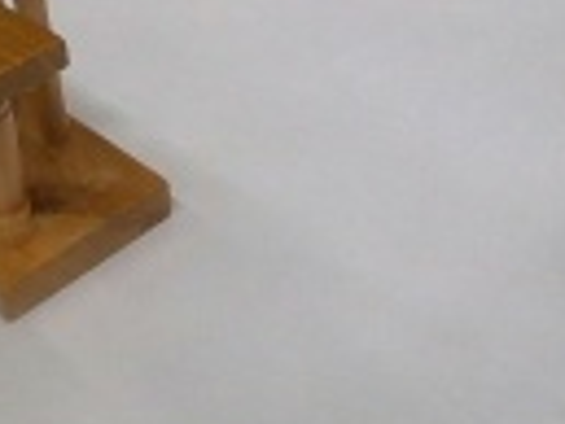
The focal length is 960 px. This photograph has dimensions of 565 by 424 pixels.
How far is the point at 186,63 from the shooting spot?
380 millimetres

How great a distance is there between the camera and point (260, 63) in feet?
1.24

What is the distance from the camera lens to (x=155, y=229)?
31.2 cm

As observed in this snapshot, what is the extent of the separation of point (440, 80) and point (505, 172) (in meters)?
0.05

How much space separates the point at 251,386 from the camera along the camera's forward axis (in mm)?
268

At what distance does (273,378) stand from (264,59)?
0.496ft

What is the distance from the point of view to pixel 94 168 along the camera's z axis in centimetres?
30.9

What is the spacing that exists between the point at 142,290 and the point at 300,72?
12.2 centimetres

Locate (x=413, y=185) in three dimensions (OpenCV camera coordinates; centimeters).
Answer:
(4.0, -0.9, 32.7)

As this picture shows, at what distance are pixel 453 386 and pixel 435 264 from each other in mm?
43

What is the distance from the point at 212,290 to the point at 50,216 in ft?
0.18

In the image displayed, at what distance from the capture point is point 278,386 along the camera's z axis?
0.27m

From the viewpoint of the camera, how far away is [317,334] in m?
0.28

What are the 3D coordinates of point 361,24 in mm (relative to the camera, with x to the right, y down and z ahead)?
(30, -76, 397)

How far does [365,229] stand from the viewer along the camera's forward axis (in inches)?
12.31

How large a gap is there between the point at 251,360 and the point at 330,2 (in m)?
0.19

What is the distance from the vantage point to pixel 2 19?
249mm

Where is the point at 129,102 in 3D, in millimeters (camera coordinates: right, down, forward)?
(-58, -41, 361)
